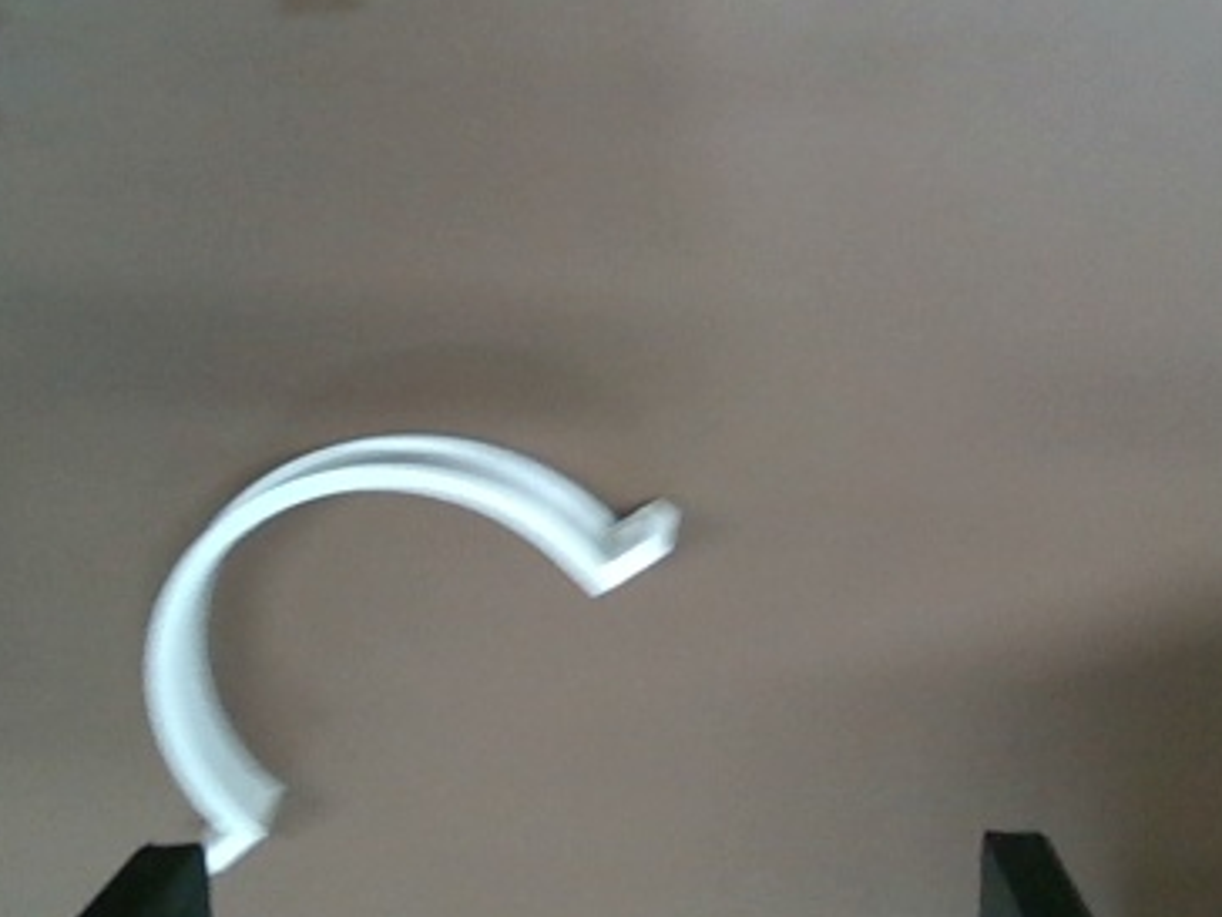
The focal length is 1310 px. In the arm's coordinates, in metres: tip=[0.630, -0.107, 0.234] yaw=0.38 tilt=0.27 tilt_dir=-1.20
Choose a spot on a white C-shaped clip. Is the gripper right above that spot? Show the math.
White C-shaped clip: at (508, 488)
Where the gripper would land: (649, 296)
Error right in the image ≈ -0.045 m
Error up in the image ≈ -0.058 m
Image right, in the arm's axes = (cos(yaw), sin(yaw)) = (cos(0.38), sin(0.38)) = (0.929, 0.371)
Image up, in the arm's axes = (-sin(yaw), cos(yaw)) = (-0.371, 0.929)
Move = error right * image right + error up * image up = -0.045 * (0.929, 0.371) + (-0.058) * (-0.371, 0.929) = (-0.020, -0.071) m
Target = tip + move = (0.630, -0.107) + (-0.020, -0.071) = (0.610, -0.178) m
Distance to move = sqrt((-0.020)^2 + (-0.071)^2) = 0.074 m
Lined up (within 0.02 m)? 0.074 >= 0.02, so no
